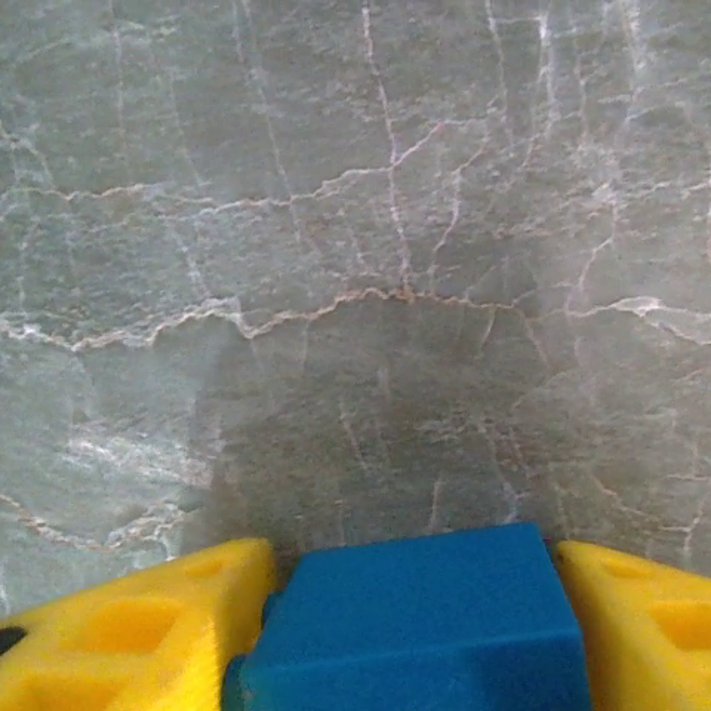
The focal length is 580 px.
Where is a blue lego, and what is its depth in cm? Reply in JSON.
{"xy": [454, 621], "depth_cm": 6.9}
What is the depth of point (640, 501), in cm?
9.2
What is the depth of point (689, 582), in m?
0.075
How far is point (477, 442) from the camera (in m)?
0.092
